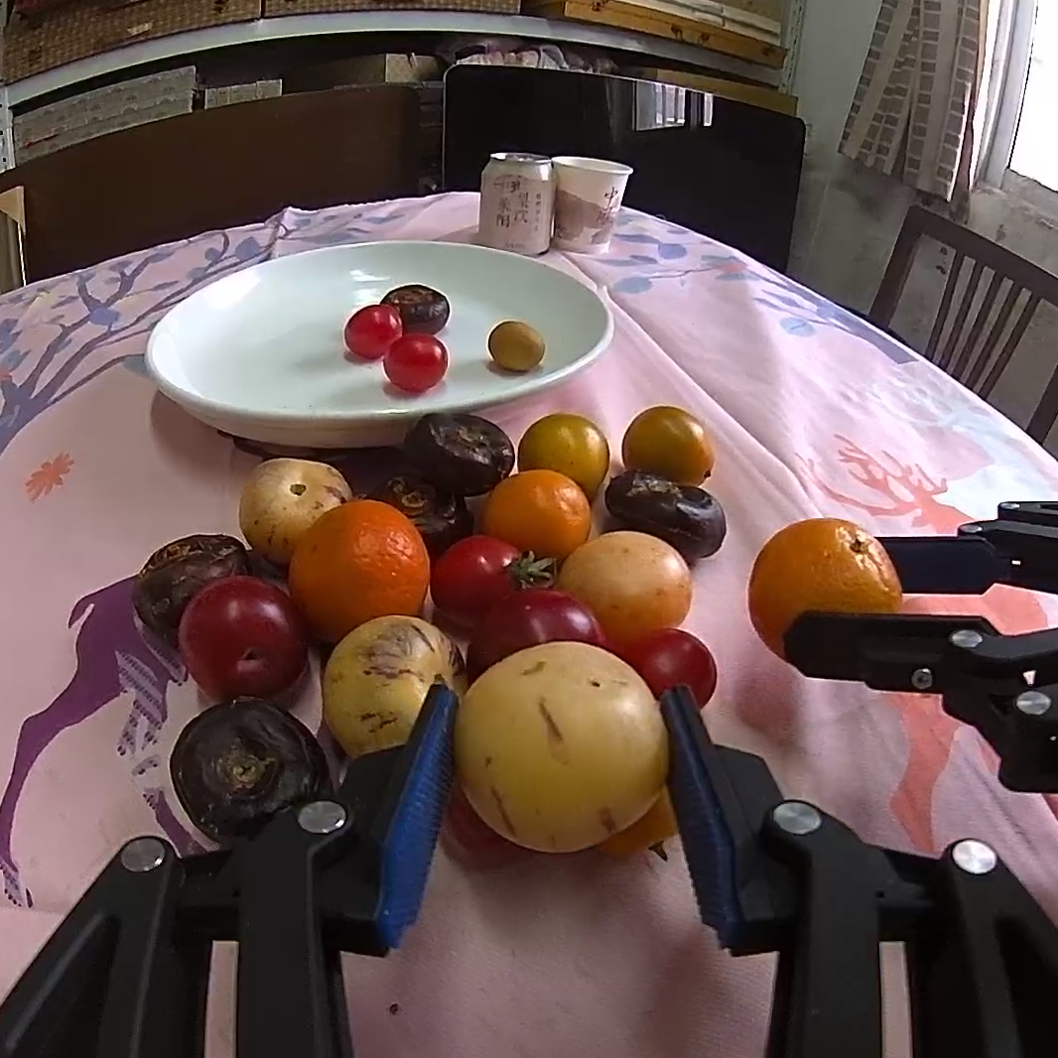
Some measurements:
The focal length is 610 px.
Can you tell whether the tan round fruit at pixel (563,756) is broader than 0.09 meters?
nope
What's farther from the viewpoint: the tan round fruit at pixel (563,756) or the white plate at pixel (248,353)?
the white plate
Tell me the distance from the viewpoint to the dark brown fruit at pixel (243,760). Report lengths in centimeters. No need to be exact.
~13 centimeters
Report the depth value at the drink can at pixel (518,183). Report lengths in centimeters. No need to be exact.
~44 centimeters
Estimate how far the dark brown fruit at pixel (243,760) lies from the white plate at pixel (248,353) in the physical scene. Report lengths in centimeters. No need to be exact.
~26 centimeters
